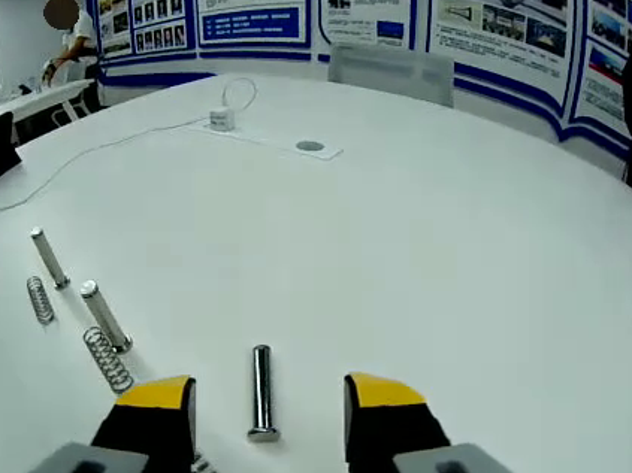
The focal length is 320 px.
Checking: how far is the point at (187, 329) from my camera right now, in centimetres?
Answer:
19.3
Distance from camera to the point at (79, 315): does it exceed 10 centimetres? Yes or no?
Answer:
yes
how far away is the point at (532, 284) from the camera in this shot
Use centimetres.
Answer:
24.9
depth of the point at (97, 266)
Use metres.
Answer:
0.229
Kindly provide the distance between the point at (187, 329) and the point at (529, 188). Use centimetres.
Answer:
51.2
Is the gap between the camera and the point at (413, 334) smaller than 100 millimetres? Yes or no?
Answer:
no
